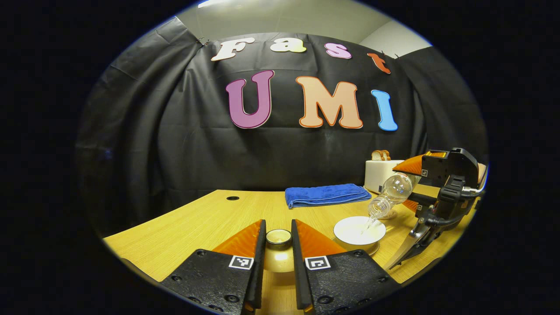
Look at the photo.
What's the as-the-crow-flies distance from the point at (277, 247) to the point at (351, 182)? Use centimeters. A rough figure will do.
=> 69
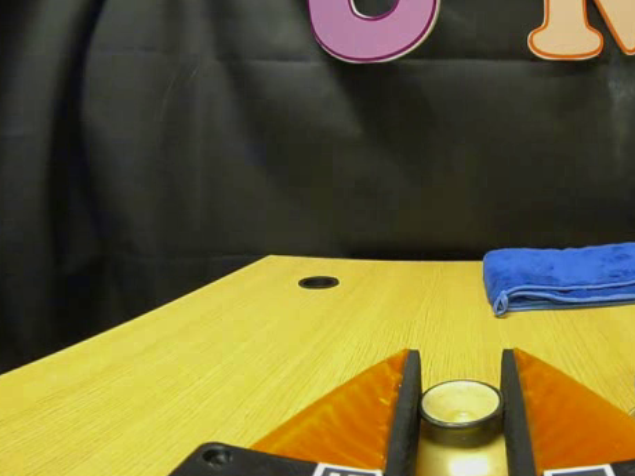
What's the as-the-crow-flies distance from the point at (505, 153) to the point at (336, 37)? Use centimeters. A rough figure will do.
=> 33
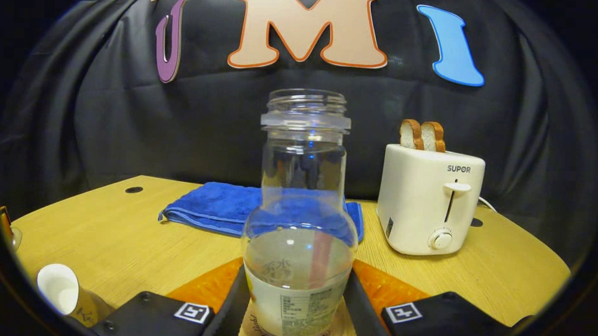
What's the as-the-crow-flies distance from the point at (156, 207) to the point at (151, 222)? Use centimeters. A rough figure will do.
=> 8
